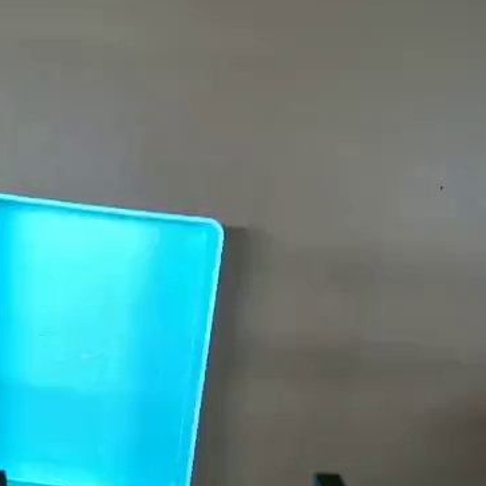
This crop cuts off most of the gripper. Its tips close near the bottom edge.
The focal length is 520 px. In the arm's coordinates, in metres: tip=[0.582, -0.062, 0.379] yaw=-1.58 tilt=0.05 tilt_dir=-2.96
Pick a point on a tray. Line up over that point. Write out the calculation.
Tray: at (70, 346)
Where the gripper would land: (185, 299)
Gap right in the picture: about -0.121 m
Gap up in the picture: about -0.048 m
Picture right, in the arm's axes = (cos(yaw), sin(yaw)) = (cos(-1.58), sin(-1.58)) = (-0.009, -1.000)
Picture up, in the arm's axes = (-sin(yaw), cos(yaw)) = (1.000, -0.009)
Move = gap right * picture right + gap up * picture up = -0.121 * (-0.009, -1.000) + (-0.048) * (1.000, -0.009) = (-0.047, 0.121) m
Target = tip + move = (0.582, -0.062) + (-0.047, 0.121) = (0.535, 0.059) m
Distance to move = sqrt((-0.047)^2 + 0.121^2) = 0.130 m
Lined up already (within 0.02 m)? 0.130 >= 0.02, so no
